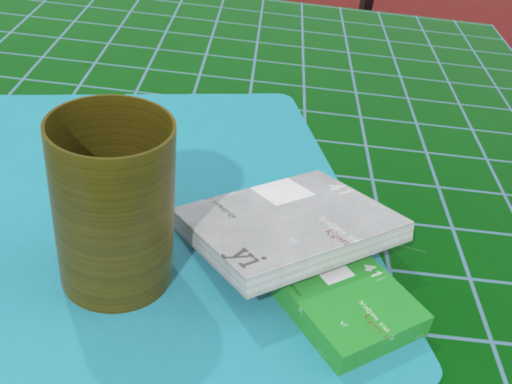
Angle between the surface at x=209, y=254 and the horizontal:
90 degrees
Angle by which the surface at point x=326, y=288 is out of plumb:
90 degrees
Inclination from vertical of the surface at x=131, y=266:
0 degrees
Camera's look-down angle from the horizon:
35 degrees
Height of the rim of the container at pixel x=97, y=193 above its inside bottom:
79 mm
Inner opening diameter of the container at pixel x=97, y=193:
50 mm
